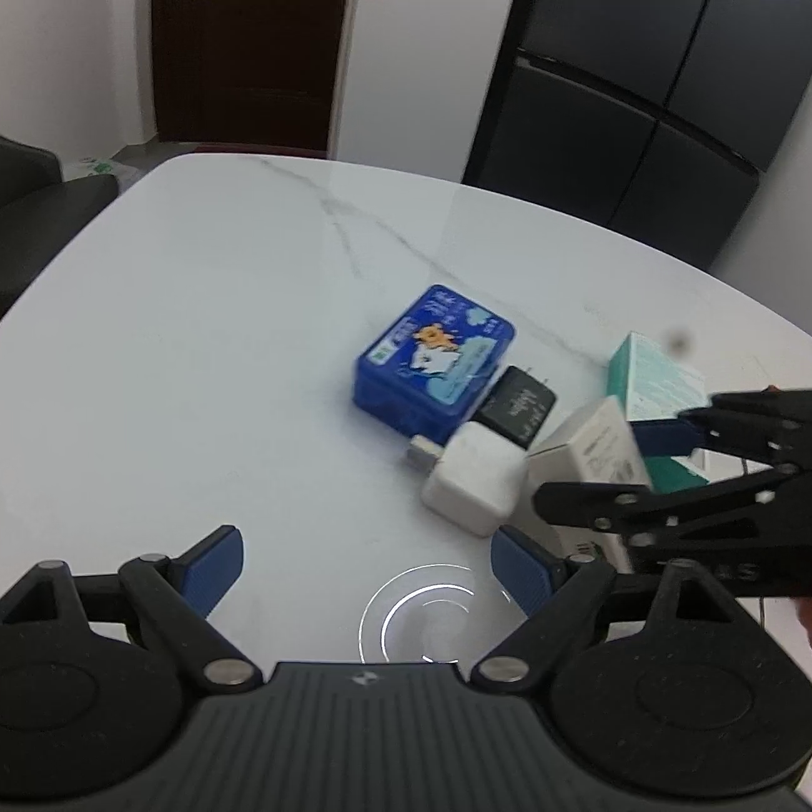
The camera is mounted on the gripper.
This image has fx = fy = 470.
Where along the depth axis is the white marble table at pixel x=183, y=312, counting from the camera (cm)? 27.2 cm, roughly.
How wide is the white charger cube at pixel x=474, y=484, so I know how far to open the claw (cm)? 4.1 cm wide.
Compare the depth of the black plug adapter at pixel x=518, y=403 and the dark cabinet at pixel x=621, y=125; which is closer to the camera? the black plug adapter
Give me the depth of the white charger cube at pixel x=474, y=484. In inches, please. Roughly 7.9 in from the viewpoint.
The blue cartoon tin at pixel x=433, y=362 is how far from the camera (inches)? That's 9.1 in.
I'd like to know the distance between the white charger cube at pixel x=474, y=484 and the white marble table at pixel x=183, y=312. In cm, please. Estimated: 20.3 cm.
